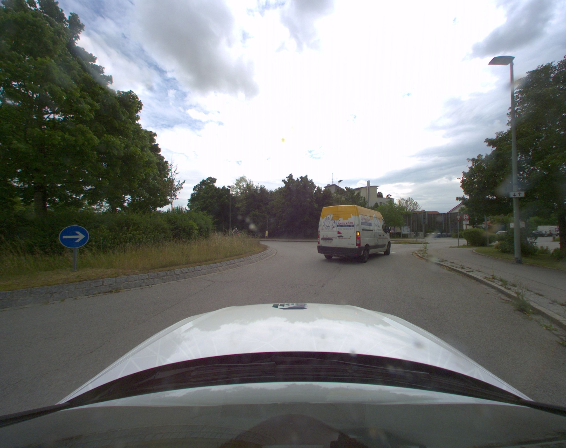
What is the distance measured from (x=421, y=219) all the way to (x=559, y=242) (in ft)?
96.4

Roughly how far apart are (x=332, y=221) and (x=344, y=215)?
23.7 inches

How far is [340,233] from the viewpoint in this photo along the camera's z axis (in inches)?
348

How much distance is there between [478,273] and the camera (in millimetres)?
6686

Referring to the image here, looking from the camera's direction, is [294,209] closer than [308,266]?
No

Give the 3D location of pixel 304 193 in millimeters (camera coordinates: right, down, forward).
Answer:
(2542, -4031, 30130)

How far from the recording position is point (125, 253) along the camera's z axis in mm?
6811

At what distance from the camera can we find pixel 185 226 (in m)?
10.9

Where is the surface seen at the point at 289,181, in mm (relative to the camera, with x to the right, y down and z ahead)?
(361, -5624, 29607)

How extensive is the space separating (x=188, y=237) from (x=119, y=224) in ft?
9.88

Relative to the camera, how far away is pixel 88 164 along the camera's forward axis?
262 inches

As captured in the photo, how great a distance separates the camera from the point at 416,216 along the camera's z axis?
4631 centimetres

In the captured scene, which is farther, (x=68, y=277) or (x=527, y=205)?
(x=527, y=205)

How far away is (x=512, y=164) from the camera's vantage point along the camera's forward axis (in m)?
9.67

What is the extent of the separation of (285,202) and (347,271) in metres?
21.7

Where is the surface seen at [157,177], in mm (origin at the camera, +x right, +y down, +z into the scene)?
(-6874, -2362, 11218)

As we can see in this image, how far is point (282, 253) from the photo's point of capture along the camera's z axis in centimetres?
1193

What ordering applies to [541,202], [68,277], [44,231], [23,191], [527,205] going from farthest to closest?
[23,191] → [541,202] → [527,205] → [44,231] → [68,277]

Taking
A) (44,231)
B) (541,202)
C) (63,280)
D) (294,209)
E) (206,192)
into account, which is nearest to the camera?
(63,280)

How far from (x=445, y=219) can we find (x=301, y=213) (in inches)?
1443

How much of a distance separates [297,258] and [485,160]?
10.9m

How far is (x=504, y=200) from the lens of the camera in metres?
13.1

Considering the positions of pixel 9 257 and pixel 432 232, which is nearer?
pixel 9 257
